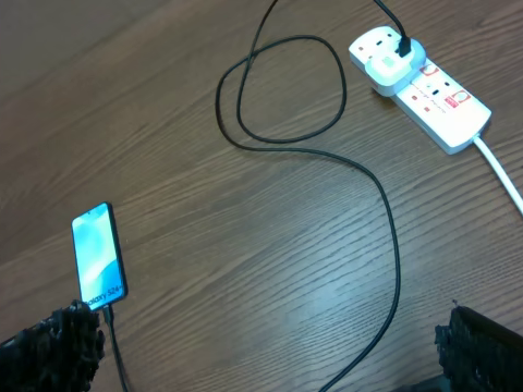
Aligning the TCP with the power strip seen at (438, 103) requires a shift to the right.
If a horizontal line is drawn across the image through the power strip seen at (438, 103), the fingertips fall below it.
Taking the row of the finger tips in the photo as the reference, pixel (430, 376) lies below it.
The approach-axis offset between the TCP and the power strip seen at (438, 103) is 14.2 inches.
